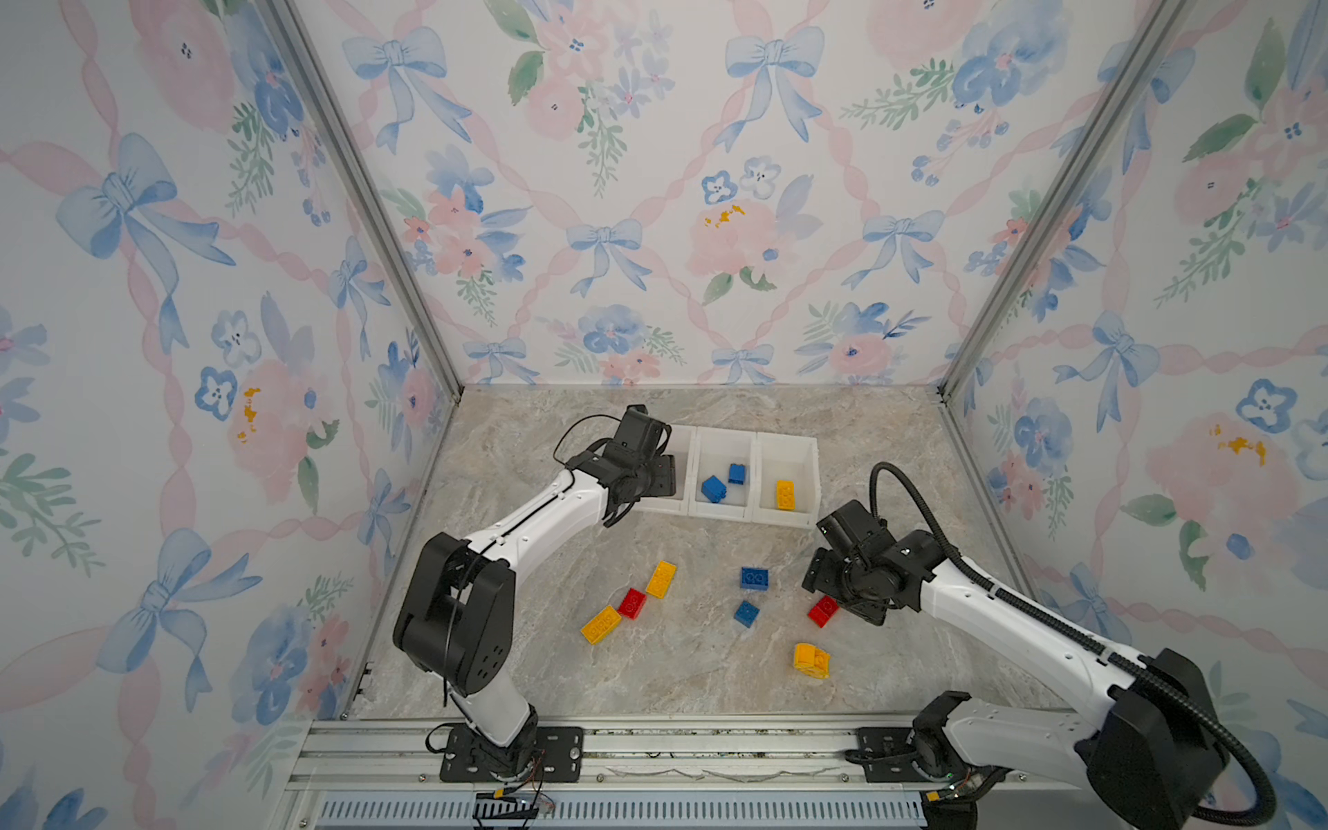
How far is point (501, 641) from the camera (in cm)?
47.9
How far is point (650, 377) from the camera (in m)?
1.25
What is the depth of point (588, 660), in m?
0.84
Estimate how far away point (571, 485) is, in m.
0.60
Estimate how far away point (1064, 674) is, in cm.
45.3
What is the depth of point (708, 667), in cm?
83.8
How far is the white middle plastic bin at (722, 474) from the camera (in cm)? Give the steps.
Edge pixels: (719, 520), (726, 429)
True span ≈ 18.7 cm
Span in pixels = √((726 − 719)² + (520 − 429)²) = 91 px
Focal length ≈ 520 px
Depth = focal length × true span ÷ span in pixels = 520 × 18.7 ÷ 91 = 106.9 cm
